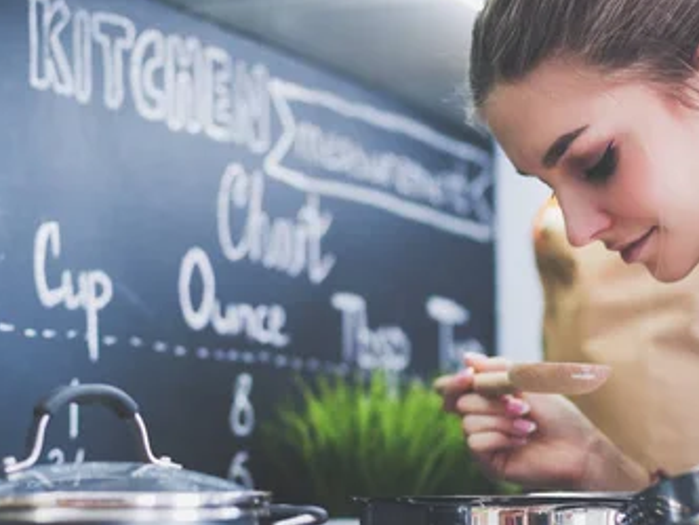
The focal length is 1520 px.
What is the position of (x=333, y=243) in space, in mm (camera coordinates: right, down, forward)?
(-19, -23, 1893)

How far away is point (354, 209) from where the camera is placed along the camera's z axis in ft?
6.35

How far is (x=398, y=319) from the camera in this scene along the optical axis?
200 centimetres

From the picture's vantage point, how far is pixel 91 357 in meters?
1.52

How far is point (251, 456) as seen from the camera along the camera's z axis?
1.72 m

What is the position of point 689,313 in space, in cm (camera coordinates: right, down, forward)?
(38, 6, 169)

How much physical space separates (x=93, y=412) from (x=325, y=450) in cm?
28

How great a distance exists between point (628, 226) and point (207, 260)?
0.72 m

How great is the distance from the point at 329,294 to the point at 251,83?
0.92 feet

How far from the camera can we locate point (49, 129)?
1496 millimetres

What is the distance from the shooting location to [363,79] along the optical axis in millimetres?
1977

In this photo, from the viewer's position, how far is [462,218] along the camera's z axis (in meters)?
2.15

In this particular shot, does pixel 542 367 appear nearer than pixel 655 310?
Yes

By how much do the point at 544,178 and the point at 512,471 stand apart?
400mm

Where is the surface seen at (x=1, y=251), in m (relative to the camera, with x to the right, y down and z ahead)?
(-0.32, -0.01, 1.43)

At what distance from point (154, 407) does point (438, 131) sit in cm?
71

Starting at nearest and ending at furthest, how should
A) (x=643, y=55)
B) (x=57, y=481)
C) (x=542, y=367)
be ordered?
(x=57, y=481) → (x=643, y=55) → (x=542, y=367)

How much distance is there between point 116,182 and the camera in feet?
5.18

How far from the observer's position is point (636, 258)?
1.09m

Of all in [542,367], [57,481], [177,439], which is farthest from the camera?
[177,439]

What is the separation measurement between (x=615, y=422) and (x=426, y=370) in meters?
0.41

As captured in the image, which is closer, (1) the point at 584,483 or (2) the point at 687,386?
(1) the point at 584,483

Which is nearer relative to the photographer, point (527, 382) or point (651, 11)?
point (651, 11)
